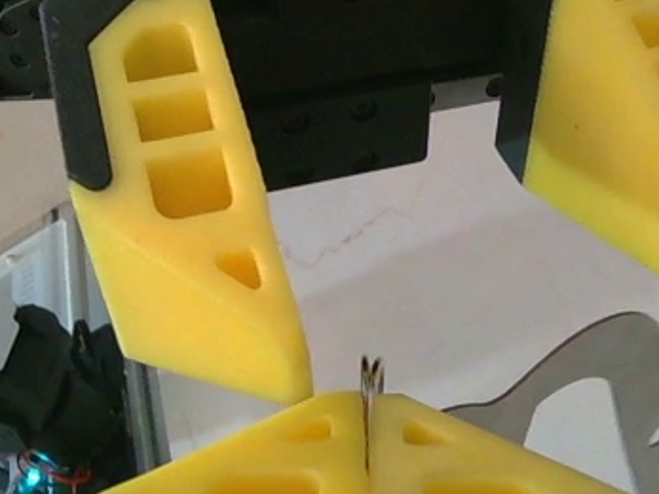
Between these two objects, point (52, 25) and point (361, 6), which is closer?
point (52, 25)

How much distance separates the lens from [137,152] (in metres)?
0.103

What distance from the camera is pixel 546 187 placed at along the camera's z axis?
0.155m

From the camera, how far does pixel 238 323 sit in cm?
9.4

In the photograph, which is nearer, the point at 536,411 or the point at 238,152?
the point at 238,152

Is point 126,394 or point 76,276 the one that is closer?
point 126,394

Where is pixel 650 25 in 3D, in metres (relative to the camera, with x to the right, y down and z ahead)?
(0.056, -0.038, 0.123)

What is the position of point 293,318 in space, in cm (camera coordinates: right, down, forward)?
(-0.4, 0.9, 9.5)

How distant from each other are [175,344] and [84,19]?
5.2 centimetres

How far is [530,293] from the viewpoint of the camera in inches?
20.69

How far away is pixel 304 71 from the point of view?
0.156 m

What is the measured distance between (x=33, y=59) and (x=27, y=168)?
0.607 m

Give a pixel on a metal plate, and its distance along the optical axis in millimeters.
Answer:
(623,382), 464 millimeters

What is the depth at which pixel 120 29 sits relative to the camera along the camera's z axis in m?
0.112

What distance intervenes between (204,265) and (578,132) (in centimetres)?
7.9

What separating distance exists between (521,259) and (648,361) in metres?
0.118

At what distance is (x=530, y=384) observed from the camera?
490 millimetres

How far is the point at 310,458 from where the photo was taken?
0.251ft
